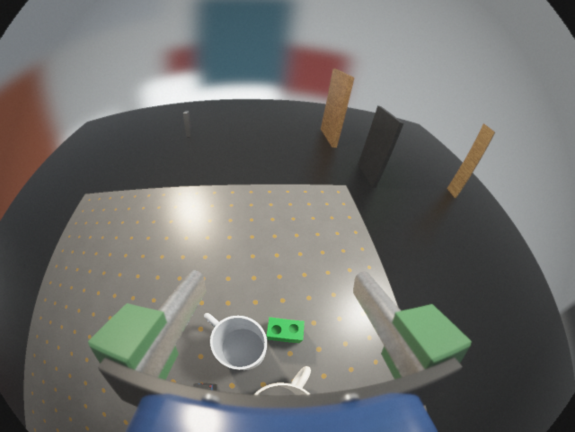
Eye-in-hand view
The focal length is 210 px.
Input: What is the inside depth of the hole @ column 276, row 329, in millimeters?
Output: 11
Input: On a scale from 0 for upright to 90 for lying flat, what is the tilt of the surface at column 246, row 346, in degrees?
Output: 90
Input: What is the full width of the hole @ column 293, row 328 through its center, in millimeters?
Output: 17
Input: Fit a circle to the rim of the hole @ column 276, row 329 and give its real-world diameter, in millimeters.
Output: 17
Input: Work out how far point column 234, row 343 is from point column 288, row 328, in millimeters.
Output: 99
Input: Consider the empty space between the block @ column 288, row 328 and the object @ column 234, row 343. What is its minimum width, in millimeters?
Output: 5
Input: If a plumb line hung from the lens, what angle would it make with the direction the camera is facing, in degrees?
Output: 43
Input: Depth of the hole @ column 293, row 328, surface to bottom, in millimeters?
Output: 8
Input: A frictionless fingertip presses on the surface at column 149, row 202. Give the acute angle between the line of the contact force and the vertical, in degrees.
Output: 0
